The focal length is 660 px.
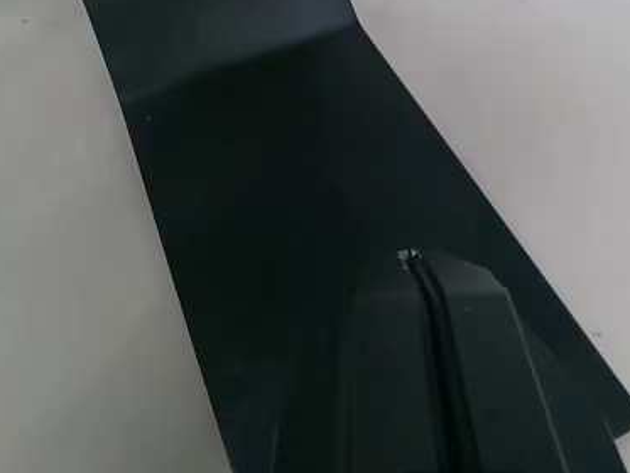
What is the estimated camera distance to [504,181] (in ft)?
0.407

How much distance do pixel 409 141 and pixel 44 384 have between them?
7.6 cm

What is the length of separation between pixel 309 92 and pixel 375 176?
2.5cm

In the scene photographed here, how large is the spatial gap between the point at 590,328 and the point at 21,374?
3.65 inches

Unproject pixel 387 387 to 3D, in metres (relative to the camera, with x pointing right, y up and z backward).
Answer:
(0.007, -0.014, -0.064)

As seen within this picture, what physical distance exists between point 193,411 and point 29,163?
6.5 centimetres

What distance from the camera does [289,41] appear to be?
0.142 meters

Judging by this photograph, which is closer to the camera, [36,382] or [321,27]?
[36,382]

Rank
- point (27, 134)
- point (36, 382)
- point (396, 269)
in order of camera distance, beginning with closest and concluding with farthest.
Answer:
point (396, 269)
point (36, 382)
point (27, 134)

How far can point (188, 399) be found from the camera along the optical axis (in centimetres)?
10.6

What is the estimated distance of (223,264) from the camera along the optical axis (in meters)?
0.115

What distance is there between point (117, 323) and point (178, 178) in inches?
1.14

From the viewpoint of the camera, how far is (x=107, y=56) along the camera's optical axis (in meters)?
0.136

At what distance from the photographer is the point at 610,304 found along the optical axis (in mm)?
109

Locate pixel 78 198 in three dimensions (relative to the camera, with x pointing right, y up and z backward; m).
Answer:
(-0.045, 0.007, -0.130)

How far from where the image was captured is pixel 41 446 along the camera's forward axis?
0.105 meters

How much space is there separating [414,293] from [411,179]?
0.048m

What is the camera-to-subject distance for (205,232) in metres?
0.119

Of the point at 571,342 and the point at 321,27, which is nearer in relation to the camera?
the point at 571,342

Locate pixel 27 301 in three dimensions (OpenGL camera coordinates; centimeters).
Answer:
(-5.0, -1.1, -11.9)

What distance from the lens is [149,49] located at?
5.38 inches

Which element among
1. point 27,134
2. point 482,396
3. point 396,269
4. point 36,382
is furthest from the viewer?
point 27,134
